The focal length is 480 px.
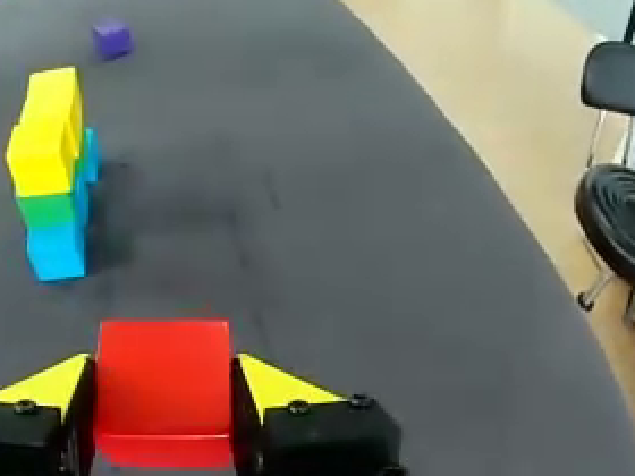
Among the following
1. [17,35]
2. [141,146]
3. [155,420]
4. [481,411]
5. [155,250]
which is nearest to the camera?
[155,420]

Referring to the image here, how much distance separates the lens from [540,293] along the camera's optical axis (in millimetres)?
302

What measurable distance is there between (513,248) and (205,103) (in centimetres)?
28.2

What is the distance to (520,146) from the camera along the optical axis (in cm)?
181.4

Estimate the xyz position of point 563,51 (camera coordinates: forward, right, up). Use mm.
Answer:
(2601, 1641, 1080)

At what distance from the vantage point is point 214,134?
37.3 cm

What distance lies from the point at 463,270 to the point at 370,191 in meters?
0.090

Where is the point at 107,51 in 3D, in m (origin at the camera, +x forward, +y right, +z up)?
(0.437, -0.212, 0.196)

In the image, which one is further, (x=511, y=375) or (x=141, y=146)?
(x=141, y=146)

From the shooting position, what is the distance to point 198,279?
0.906ft

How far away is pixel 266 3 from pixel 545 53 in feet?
8.397

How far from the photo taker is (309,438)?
0.243 feet

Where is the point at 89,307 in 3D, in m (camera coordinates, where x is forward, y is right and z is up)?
(0.250, -0.127, -0.042)

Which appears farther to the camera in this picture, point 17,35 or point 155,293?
point 17,35

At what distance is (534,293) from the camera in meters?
0.300

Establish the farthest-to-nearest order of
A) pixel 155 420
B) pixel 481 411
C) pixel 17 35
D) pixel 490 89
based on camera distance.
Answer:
pixel 490 89 → pixel 17 35 → pixel 481 411 → pixel 155 420

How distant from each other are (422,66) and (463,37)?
55.6cm

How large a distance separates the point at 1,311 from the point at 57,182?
0.090m

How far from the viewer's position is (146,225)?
0.298m

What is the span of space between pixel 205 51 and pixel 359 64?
16.5 cm

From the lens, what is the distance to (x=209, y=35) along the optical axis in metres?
0.498

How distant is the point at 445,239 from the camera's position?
324 mm

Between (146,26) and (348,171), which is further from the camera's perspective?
(146,26)
